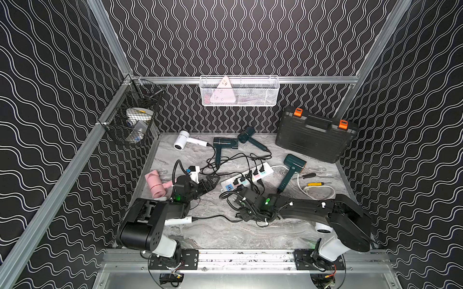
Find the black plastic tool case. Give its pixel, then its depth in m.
(326, 139), 0.947 m
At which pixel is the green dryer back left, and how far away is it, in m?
(219, 142), 1.109 m
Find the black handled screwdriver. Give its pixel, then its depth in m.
(312, 174), 1.021 m
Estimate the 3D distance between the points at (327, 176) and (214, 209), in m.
0.66
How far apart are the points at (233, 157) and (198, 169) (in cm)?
24.9
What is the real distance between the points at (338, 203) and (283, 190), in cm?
47.3
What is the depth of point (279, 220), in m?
0.59
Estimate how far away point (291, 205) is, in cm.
55.4
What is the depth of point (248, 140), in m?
1.15
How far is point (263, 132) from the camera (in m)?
1.26
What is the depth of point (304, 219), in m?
0.53
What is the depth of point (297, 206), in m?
0.54
